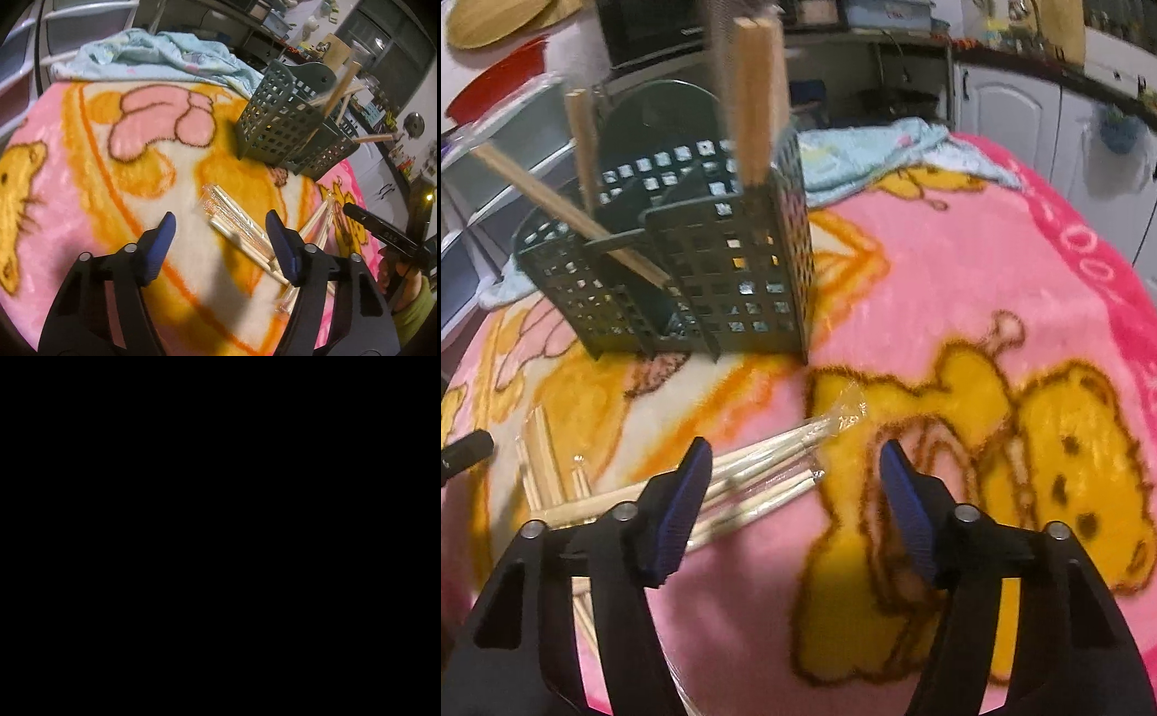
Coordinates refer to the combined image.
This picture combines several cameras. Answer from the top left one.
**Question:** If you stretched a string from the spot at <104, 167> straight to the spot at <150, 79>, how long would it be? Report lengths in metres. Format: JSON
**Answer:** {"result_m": 0.186}

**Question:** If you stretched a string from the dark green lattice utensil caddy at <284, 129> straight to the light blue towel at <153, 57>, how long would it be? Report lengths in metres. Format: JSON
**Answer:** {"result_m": 0.274}

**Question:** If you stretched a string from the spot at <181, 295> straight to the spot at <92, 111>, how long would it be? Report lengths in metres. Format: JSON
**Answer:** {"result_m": 0.215}

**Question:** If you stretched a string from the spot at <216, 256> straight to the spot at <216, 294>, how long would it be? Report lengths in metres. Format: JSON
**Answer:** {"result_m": 0.033}

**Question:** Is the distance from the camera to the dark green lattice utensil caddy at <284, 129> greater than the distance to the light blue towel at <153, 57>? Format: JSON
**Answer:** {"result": false}

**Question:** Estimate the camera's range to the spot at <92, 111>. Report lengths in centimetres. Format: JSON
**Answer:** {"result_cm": 15.3}

